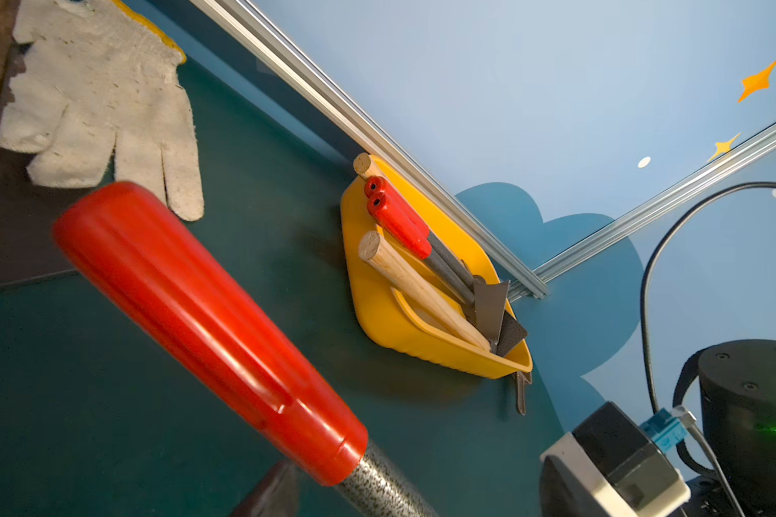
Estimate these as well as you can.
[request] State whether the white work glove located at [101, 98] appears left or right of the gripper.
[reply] It's left for the white work glove located at [101, 98].
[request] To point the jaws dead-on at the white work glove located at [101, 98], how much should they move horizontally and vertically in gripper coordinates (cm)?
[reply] The sideways and vertical offset from the gripper's axis to the white work glove located at [101, 98] is 22.4 cm left and 8.0 cm up.
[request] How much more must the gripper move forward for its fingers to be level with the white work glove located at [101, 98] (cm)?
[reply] Around 20.7 cm forward.
